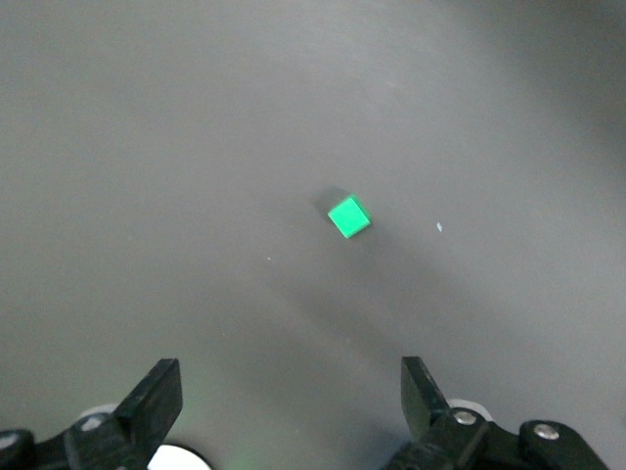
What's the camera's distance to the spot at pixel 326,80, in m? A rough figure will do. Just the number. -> 0.45
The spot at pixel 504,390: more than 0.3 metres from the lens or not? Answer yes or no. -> yes
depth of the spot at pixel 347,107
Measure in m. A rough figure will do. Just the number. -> 0.45
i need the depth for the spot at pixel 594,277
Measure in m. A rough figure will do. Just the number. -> 0.45
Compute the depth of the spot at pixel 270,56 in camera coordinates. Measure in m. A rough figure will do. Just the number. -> 0.45
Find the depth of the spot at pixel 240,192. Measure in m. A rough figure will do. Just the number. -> 0.50
